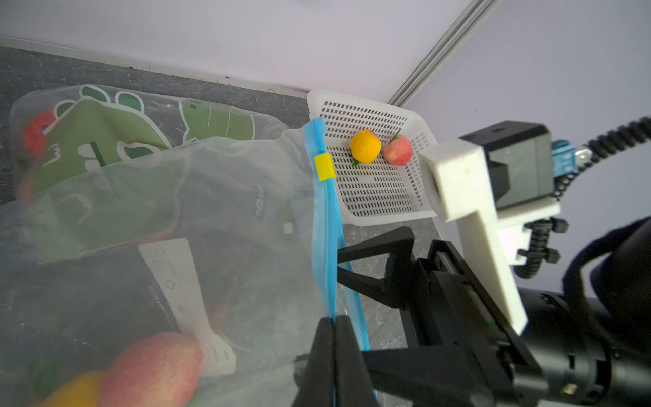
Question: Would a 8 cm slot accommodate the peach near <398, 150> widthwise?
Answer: yes

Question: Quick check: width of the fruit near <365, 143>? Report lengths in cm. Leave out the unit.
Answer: 6.8

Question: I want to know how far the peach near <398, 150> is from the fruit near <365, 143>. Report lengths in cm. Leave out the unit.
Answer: 10.7

